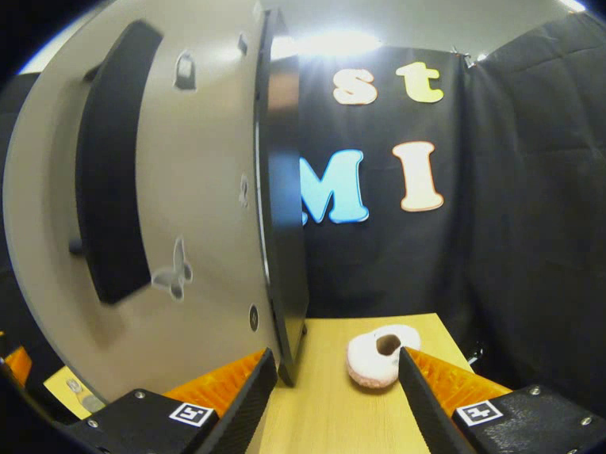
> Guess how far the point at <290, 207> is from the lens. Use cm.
52.1 cm.
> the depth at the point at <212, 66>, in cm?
20.0 cm.
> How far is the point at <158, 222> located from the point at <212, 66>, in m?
0.192 m.
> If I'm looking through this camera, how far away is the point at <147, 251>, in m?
0.137 m.
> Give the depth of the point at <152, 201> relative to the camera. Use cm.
14.4 cm.
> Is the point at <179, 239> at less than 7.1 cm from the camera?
No.
